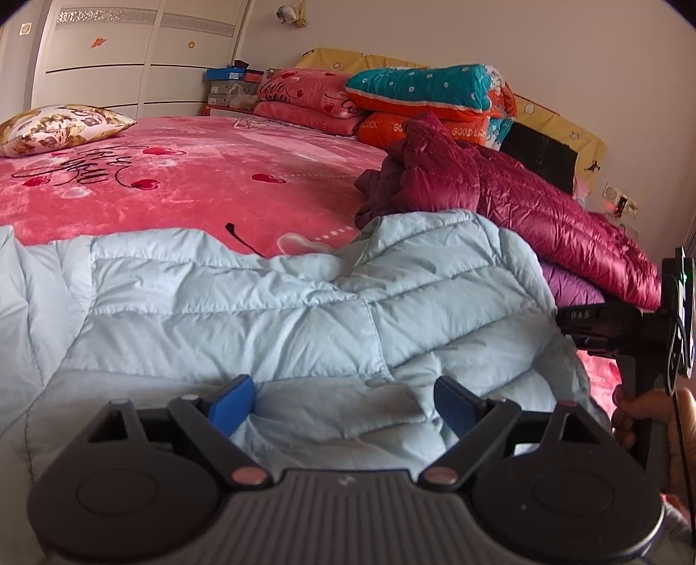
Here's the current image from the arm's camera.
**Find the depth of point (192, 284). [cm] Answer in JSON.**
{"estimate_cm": 16.9}

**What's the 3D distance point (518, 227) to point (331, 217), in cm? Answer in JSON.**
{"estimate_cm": 22.0}

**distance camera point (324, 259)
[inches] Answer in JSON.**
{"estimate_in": 9.4}

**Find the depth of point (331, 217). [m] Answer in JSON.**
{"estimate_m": 0.383}

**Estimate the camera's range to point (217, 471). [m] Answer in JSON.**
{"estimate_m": 0.061}

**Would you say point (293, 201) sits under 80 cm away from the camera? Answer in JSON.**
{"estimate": true}

